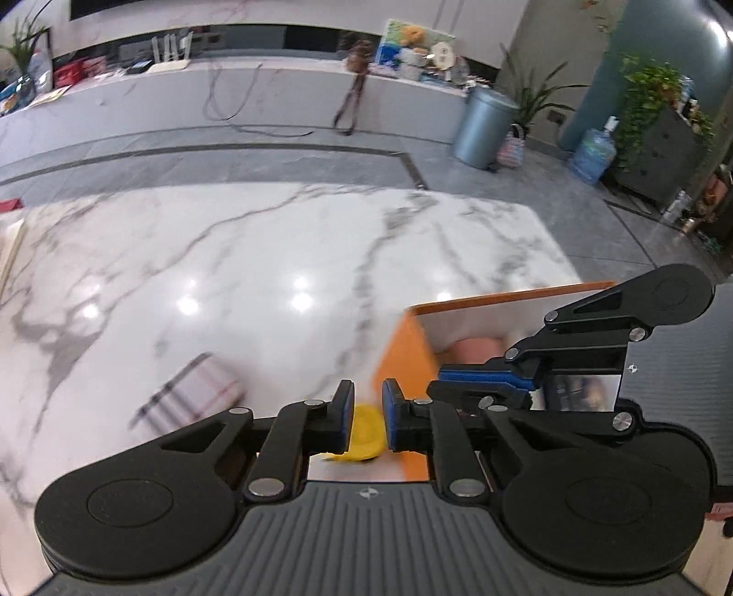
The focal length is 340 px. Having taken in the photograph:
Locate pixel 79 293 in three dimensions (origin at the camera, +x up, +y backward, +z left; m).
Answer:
(0.015, -0.298, 0.343)

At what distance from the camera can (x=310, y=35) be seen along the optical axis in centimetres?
131.7

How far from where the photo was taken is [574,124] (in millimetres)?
1941

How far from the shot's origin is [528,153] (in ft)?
6.651

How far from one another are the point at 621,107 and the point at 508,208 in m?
2.446

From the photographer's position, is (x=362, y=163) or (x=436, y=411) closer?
(x=436, y=411)

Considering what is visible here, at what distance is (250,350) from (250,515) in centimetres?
28.3

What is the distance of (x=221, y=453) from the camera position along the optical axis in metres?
0.069

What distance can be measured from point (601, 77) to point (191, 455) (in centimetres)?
281.7

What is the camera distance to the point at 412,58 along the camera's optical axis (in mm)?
1384

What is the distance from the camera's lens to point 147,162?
1114 mm

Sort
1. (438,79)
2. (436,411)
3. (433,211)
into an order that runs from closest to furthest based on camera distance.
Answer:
(436,411) < (433,211) < (438,79)

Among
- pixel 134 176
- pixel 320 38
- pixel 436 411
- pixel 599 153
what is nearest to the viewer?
pixel 436 411

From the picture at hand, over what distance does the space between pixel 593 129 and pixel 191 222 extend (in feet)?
8.844

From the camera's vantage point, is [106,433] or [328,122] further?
[328,122]

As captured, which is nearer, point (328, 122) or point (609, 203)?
point (328, 122)

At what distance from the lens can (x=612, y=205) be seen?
78.30 inches

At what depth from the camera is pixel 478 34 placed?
4.539ft

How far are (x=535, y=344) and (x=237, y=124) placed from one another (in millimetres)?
1656

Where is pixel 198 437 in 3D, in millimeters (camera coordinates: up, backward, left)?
(-35, -78, 45)

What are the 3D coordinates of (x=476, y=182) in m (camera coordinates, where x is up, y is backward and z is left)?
(0.596, -1.521, -0.520)

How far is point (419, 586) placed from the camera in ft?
0.119

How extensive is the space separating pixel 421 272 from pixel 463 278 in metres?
0.060
